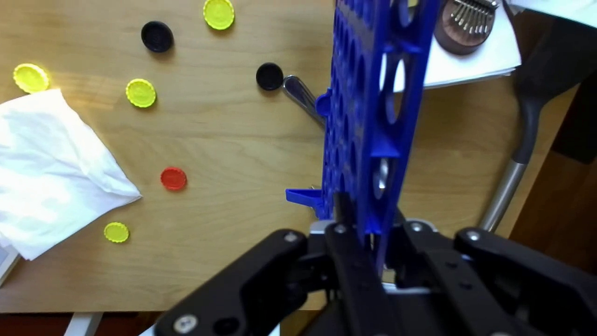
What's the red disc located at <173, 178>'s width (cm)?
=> 3.5
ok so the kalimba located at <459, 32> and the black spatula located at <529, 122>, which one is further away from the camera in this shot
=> black spatula
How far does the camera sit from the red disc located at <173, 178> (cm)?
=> 44.6
